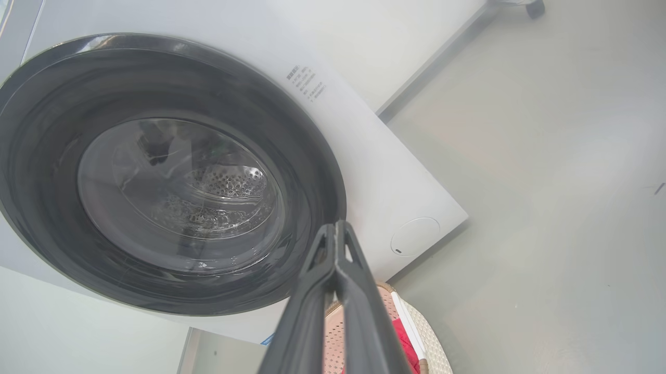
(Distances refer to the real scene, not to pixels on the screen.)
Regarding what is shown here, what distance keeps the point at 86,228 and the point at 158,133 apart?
18.0 cm

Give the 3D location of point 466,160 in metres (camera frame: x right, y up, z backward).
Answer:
(0.325, 0.118, -0.619)

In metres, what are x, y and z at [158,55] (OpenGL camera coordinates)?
(-0.170, 0.149, -0.242)

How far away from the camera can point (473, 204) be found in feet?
1.821

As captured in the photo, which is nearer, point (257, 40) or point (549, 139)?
point (257, 40)

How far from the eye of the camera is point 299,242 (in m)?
0.461

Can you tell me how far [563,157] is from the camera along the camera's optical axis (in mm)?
437

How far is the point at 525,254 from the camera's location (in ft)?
1.426

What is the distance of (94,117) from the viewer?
0.289 metres

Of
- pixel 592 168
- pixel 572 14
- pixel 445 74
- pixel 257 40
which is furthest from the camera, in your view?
pixel 445 74

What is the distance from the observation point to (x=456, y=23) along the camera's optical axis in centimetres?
82.9

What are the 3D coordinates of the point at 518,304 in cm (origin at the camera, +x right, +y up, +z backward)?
(30.4, -15.8, -41.1)

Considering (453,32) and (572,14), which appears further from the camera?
(453,32)

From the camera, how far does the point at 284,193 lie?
1.264 ft

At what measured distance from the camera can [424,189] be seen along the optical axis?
0.459 meters

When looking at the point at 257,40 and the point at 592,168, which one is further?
the point at 592,168

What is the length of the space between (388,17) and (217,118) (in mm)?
750

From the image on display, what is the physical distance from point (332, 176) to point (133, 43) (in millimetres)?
249

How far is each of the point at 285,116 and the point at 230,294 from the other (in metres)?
0.365

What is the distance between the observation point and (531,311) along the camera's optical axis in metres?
0.393

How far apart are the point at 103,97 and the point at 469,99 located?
788 mm

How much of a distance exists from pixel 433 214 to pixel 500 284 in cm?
16.7

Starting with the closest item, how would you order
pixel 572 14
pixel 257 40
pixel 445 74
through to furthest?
pixel 257 40 < pixel 572 14 < pixel 445 74
